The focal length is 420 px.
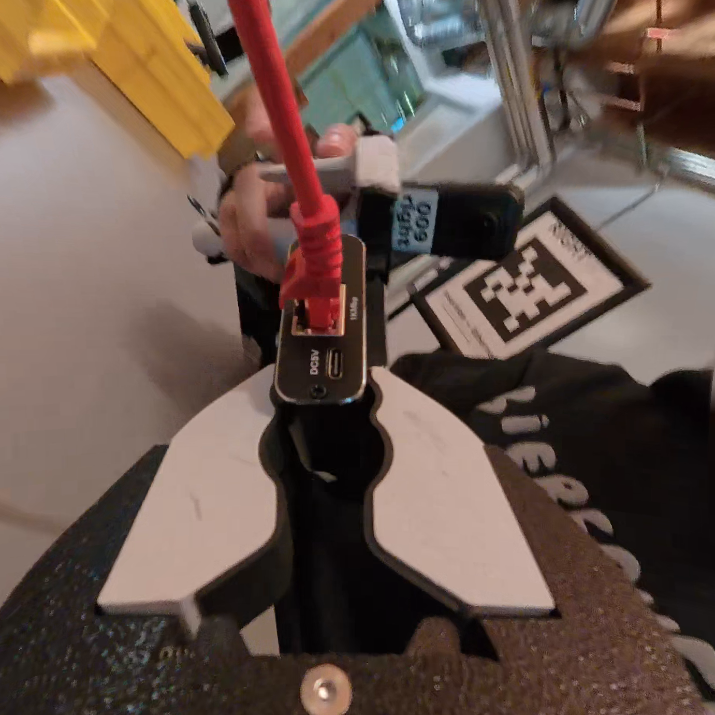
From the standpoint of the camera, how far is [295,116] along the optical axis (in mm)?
73

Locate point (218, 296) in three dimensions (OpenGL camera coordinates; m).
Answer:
(-0.150, 0.061, -0.448)

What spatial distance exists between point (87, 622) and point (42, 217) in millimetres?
297

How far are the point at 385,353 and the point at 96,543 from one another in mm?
158

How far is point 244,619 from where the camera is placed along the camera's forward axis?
66mm

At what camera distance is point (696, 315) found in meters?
2.632

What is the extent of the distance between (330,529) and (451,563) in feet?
0.885

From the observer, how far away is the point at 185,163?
69.0 centimetres

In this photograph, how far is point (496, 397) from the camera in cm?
42.7

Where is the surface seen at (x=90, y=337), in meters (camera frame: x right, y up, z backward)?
(-0.154, 0.010, -0.233)

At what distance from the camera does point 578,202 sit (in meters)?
3.669

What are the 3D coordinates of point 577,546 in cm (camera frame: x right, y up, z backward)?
(3.7, -3.3, -7.0)

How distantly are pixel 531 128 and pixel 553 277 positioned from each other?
3.589 meters

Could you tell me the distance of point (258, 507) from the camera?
73mm

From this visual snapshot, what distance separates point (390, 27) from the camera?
5.216 m

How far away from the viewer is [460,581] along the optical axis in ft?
0.206
